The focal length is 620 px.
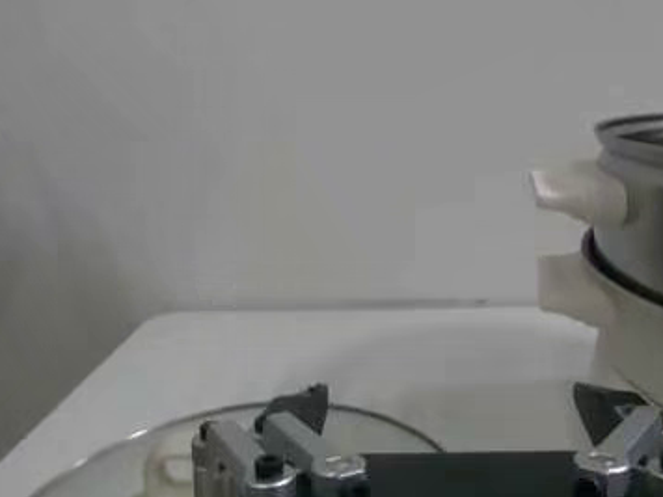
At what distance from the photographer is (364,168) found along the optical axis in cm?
64.2

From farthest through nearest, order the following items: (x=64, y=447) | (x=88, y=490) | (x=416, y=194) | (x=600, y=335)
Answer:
(x=416, y=194) > (x=64, y=447) > (x=88, y=490) > (x=600, y=335)

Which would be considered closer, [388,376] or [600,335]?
[600,335]

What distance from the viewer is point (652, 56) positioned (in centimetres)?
57.1

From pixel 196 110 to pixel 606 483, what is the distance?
583 millimetres

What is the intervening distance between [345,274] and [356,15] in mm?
265

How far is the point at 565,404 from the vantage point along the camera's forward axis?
0.454 meters

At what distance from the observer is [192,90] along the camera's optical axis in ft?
2.116

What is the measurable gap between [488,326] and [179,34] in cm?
42.1

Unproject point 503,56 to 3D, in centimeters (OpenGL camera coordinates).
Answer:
(17.1, 19.0, -59.3)

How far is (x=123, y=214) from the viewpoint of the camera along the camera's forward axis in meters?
0.692

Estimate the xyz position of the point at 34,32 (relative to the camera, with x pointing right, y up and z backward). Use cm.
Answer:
(-29.0, 21.3, -65.1)

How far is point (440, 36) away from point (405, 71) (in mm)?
48

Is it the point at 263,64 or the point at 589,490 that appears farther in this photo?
the point at 263,64

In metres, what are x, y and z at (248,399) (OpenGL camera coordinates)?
(-0.065, -0.123, -0.512)

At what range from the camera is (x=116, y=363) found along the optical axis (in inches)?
23.42

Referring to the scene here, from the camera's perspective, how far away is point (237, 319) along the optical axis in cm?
67.0

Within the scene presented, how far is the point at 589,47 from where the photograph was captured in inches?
22.76

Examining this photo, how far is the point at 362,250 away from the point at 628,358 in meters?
0.398

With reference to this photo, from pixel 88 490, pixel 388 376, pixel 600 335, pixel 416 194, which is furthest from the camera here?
pixel 416 194

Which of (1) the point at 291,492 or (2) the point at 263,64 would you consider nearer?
(1) the point at 291,492

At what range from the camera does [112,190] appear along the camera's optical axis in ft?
2.253

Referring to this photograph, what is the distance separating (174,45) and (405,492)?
57.8 centimetres
